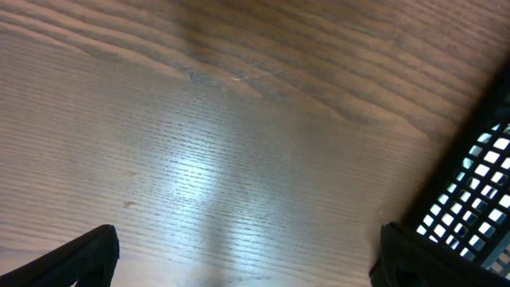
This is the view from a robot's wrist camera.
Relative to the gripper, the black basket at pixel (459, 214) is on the right.
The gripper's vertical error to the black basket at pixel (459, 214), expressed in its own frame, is 7.4 centimetres down.
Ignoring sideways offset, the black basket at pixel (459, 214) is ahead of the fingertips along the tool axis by 9.4 centimetres.
